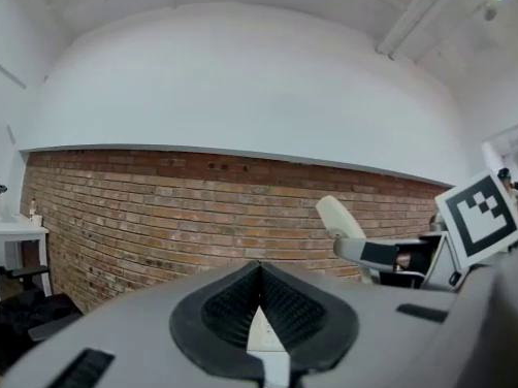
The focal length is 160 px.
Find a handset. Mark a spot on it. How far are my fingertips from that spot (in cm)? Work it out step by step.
Where the fingertips would meet: pixel (270, 256), depth ≈ 11.0 cm
Handset: pixel (342, 221), depth ≈ 19.1 cm
Ahead = object depth − fingertip depth = 19.1 − 11.0 = 8.1 cm
Right of the fingertips ≈ 10.2 cm
Down from the fingertips ≈ -0.4 cm
Distance = √(ahead² + right² + down²) = √(8.1² + 10.2² + (-0.4)²) = 13.0 cm
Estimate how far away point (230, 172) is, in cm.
88.0
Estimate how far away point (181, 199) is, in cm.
82.5
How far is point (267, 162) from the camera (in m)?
0.91
